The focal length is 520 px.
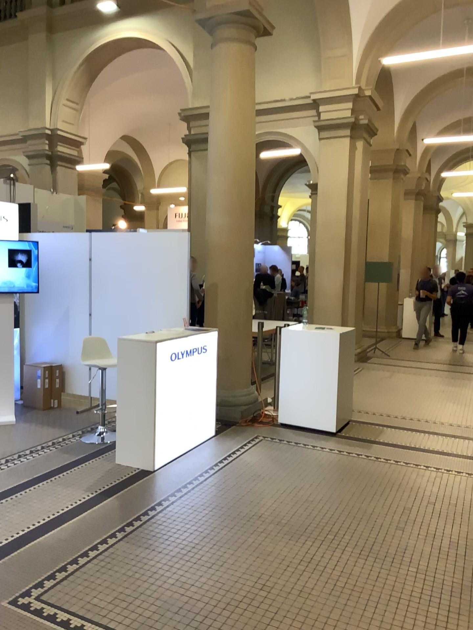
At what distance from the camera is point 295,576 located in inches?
106

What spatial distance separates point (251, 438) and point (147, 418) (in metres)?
1.16

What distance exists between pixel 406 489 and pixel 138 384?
7.04ft

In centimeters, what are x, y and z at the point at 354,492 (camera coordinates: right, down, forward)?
(83, 127, 372)

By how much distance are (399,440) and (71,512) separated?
2.87 meters

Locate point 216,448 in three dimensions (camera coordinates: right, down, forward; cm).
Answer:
(-18, 117, 455)

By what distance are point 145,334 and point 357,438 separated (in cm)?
217

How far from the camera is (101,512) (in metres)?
3.33

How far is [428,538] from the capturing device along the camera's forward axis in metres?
3.08

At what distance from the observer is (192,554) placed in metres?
2.86

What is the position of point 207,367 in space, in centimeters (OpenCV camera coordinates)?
(-28, 49, 479)

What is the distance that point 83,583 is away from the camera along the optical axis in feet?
8.43

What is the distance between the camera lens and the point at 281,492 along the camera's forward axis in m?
3.68

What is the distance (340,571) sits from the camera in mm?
2750

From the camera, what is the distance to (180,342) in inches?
171

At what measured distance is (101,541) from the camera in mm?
2963
